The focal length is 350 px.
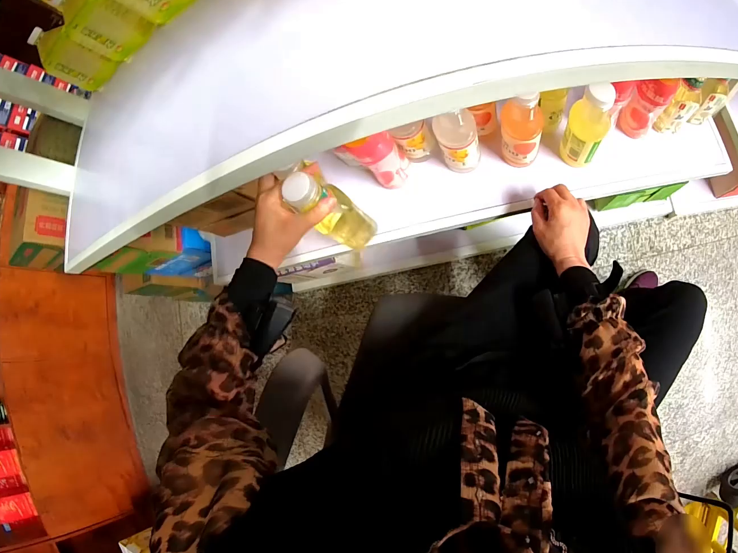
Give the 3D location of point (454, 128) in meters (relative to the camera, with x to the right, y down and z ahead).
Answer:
(0.117, -0.203, 0.437)

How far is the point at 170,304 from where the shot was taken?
57.43 inches

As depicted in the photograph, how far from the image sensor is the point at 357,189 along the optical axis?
0.598 m

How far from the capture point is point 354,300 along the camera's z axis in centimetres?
108.7

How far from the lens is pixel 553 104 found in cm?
44.3

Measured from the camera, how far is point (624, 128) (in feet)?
1.493

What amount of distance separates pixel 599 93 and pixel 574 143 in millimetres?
120

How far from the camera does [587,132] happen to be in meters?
0.394

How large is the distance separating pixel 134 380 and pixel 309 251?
1.633 metres

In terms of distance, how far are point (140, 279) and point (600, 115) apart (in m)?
1.155

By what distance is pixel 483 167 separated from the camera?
55.6 centimetres

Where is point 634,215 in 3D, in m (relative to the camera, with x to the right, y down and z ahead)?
(0.778, -0.180, 0.791)

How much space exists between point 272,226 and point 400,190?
262 millimetres

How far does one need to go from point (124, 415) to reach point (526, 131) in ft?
7.299

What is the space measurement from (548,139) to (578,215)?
0.603ft

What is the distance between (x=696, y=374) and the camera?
0.705m

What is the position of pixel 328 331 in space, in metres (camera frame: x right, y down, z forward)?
(-0.131, 0.178, 1.109)

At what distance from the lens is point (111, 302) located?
155.5 cm
